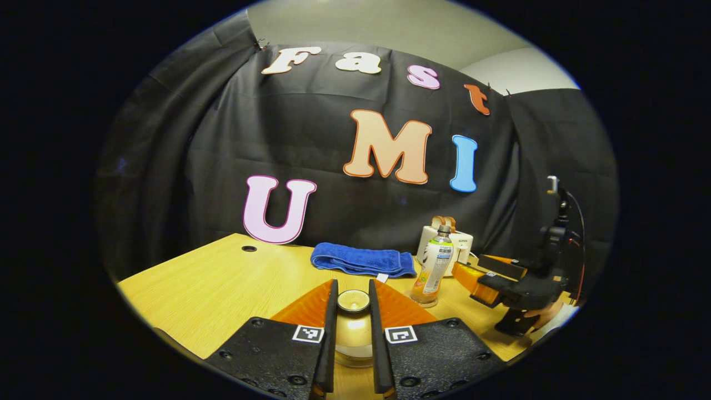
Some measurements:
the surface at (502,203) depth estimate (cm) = 64.3
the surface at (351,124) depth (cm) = 66.5
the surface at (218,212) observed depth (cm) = 62.4
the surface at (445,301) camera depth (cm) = 33.0
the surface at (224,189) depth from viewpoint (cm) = 64.0
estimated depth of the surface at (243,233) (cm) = 67.8
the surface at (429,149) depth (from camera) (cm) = 68.4
